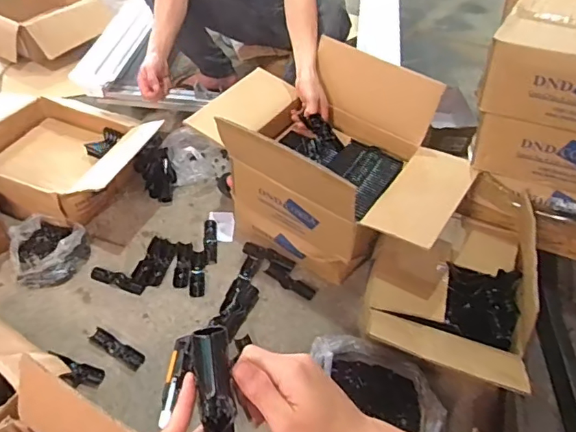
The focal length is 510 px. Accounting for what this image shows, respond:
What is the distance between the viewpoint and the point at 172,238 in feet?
4.027

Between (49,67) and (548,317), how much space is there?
165.7 centimetres

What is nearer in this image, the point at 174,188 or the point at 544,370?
the point at 544,370

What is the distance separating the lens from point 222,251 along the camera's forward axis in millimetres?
1210

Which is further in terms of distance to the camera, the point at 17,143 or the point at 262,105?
the point at 17,143

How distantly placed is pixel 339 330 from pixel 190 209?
49.8 cm

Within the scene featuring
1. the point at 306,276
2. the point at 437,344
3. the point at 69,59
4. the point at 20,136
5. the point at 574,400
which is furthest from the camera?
the point at 69,59

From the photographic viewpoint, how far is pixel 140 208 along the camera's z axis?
1.299 m

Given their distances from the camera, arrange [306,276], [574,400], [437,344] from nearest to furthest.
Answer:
1. [437,344]
2. [574,400]
3. [306,276]

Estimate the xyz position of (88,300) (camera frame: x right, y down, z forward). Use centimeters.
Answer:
(-43.4, 18.4, 110.2)

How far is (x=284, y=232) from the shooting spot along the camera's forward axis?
110.9cm

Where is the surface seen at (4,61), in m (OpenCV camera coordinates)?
(-0.962, -0.525, 1.718)

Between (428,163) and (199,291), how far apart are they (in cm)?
56.4

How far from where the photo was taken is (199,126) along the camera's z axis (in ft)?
3.607

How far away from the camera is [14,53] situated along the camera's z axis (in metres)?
1.706

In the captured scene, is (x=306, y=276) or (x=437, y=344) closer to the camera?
(x=437, y=344)

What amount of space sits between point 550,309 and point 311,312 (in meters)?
0.492

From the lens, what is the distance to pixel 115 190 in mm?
1300

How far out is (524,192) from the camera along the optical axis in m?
0.999

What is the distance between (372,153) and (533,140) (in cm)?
32.9

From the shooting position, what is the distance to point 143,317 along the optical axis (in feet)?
3.544

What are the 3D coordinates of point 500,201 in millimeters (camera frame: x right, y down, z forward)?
(443, -29, 1054)

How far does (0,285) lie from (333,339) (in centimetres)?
75.6
